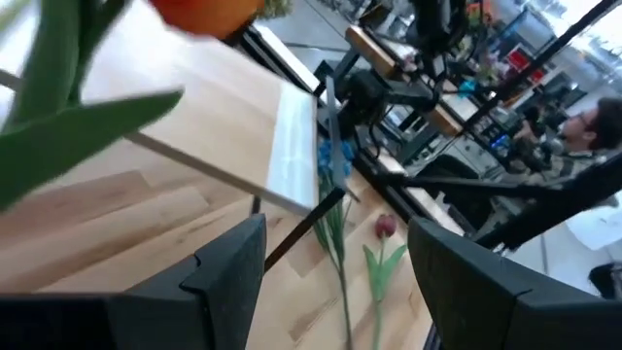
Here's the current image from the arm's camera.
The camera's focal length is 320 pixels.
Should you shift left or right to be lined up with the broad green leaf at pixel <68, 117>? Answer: left
